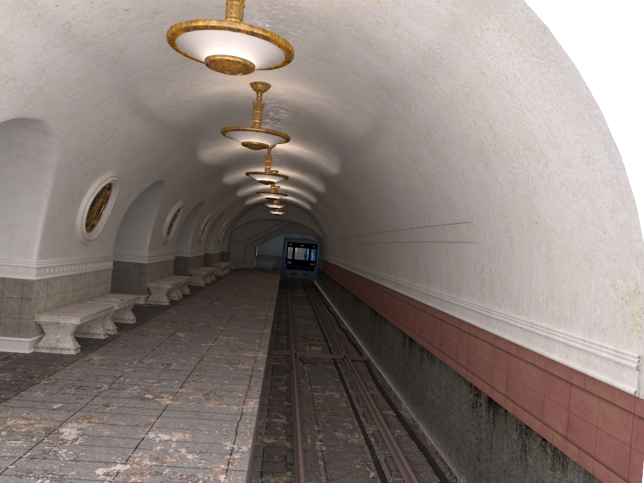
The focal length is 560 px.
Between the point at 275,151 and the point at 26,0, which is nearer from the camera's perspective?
the point at 26,0

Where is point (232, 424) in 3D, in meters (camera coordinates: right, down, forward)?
(-0.85, 1.72, 5.27)

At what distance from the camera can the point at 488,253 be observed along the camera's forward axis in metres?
6.11

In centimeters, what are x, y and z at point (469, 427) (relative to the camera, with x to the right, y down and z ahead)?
(179, 226, 676)

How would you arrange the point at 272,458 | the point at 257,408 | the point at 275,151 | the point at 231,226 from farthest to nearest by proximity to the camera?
the point at 231,226 > the point at 275,151 > the point at 272,458 > the point at 257,408

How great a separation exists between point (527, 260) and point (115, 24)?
4.47 metres

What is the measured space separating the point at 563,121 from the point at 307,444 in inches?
223

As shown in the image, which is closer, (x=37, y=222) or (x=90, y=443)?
(x=90, y=443)

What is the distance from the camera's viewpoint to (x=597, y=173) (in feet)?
12.3

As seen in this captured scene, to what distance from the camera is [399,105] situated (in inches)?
256

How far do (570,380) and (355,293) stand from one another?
1311cm

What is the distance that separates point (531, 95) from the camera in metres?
4.06

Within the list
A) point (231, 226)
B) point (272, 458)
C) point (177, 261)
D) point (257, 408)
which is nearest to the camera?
point (257, 408)

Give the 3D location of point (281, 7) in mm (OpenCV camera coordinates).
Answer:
(-389, -2247, 5350)

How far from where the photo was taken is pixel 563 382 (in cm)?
447

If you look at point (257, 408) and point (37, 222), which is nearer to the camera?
point (257, 408)

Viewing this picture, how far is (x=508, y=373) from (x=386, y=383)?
6.35m

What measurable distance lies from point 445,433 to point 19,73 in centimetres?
663

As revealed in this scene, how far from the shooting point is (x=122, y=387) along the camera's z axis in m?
6.16

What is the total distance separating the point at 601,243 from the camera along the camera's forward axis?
390 centimetres

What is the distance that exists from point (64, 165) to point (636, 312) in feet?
21.9

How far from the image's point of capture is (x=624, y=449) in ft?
11.9

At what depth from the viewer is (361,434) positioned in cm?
867
